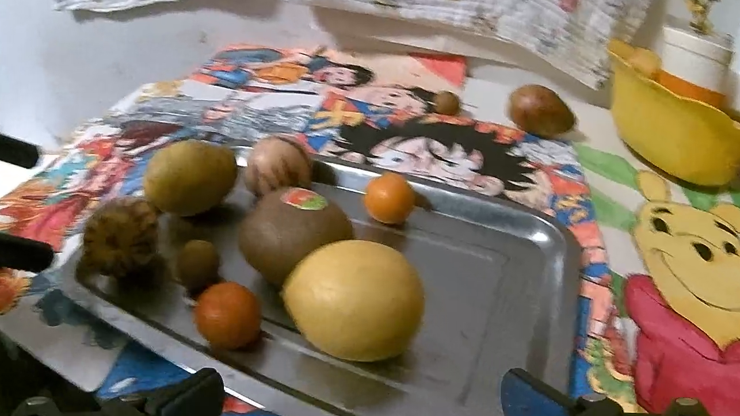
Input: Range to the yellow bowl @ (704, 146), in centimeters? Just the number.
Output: 30.1
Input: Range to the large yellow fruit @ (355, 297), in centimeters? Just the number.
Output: 18.0
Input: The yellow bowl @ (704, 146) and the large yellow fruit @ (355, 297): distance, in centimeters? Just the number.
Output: 37.1
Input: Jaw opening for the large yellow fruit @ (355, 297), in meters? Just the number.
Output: 0.064
